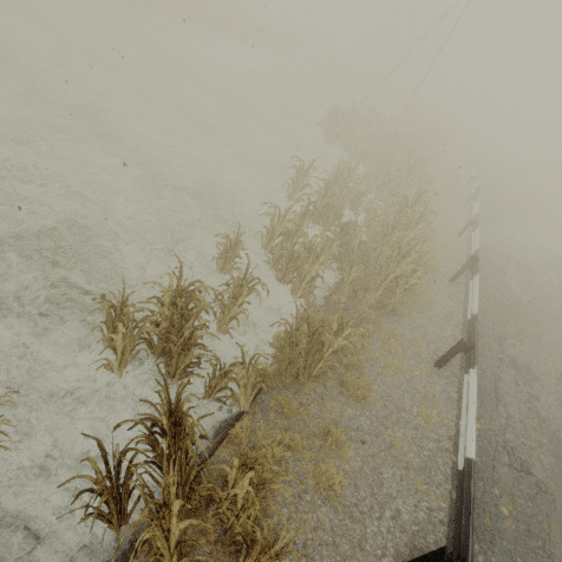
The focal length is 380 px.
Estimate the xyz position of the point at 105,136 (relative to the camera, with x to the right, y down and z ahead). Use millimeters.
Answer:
(-5727, -4657, 12082)

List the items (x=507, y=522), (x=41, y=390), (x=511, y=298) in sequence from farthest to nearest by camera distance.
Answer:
1. (x=511, y=298)
2. (x=507, y=522)
3. (x=41, y=390)

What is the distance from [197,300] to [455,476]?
17.6 ft

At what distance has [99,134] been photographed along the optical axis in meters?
12.0

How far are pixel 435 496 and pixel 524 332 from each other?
7863 millimetres

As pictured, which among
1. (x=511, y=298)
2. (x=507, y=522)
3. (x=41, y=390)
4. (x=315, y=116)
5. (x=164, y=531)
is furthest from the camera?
(x=315, y=116)

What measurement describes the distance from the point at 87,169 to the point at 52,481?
8.44 m

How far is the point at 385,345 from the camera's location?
8.91 metres

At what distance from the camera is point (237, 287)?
7.10 meters

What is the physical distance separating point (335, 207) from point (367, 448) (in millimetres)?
8260

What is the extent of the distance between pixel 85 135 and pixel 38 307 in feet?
25.0

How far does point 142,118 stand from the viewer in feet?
47.5

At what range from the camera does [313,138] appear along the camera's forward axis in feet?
73.2

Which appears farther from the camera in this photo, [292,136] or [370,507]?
[292,136]

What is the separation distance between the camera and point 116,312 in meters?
5.57

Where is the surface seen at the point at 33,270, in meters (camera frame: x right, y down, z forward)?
(-4.65, -0.18, 6.67)

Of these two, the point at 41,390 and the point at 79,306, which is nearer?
the point at 41,390

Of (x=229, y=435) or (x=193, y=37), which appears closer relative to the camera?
(x=229, y=435)

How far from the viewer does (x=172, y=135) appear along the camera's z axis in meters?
14.6

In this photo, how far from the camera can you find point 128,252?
8.28 metres

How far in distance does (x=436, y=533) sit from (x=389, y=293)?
528 centimetres

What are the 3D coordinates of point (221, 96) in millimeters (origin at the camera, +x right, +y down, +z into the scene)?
(-3377, -9996, 21158)
